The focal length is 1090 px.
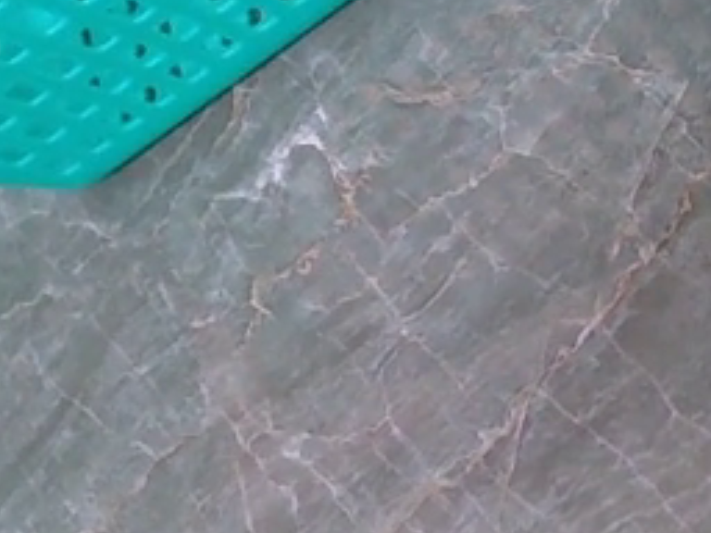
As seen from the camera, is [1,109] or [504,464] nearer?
[504,464]

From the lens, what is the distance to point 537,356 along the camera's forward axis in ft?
0.663

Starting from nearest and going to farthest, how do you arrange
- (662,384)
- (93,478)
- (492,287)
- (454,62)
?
(662,384)
(492,287)
(454,62)
(93,478)

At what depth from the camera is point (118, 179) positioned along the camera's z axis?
294 millimetres

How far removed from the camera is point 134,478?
0.851ft

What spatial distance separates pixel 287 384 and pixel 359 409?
0.069 feet

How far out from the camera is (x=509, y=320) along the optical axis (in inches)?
8.20

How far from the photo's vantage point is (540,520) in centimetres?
19.2

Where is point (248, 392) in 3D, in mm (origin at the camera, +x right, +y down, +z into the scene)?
(-22, 28, 245)

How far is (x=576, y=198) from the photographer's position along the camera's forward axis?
0.206m

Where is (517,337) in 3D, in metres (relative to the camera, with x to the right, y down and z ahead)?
(0.031, 0.014, 0.206)

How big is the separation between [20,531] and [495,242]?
0.142 m

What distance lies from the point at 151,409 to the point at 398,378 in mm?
69

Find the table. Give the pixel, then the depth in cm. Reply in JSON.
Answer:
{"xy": [492, 284], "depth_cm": 21.3}

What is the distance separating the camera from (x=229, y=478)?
0.241 meters

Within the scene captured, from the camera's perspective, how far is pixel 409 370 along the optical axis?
21.9 centimetres

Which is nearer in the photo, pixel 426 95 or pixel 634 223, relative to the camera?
pixel 634 223
